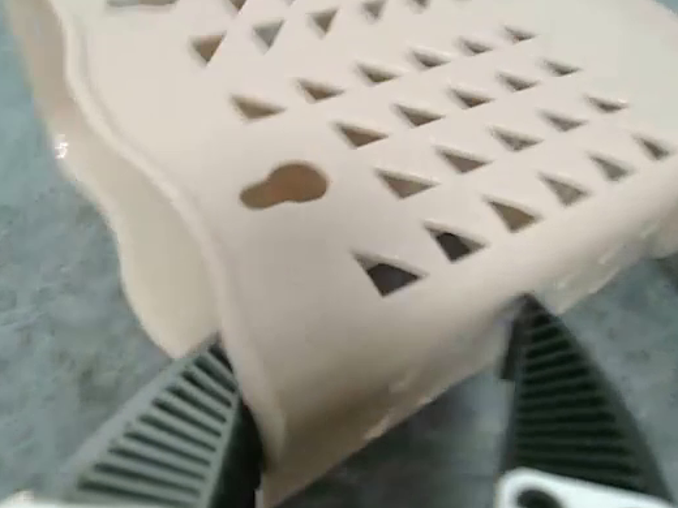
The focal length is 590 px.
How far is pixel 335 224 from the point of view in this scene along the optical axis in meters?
0.123

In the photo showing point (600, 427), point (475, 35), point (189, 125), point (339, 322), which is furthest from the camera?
point (475, 35)

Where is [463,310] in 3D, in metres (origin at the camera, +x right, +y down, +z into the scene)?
(0.026, 0.012, 0.121)

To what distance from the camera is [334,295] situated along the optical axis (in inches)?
4.50

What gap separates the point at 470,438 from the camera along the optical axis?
0.564 ft

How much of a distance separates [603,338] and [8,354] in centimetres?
18.5

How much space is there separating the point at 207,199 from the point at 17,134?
144 mm

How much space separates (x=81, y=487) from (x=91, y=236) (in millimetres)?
133

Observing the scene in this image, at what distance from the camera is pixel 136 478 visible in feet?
0.276

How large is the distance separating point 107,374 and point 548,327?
0.123 metres

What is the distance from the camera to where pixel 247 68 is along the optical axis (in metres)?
0.148

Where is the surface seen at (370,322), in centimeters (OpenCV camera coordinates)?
(0.6, 1.3, 11.3)

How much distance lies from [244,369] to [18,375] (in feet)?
0.322

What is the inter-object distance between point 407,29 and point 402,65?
0.018m

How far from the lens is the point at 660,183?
149 millimetres

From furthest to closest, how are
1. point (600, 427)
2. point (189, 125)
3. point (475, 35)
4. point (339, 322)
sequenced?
point (475, 35)
point (189, 125)
point (339, 322)
point (600, 427)

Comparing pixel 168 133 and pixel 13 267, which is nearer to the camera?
pixel 168 133

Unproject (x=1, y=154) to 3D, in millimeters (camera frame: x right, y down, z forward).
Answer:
(-123, -37, 217)

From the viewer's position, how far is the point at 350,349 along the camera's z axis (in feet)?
0.361

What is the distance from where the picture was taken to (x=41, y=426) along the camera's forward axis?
0.160 m

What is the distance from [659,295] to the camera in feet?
0.697

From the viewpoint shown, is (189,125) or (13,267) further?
(13,267)
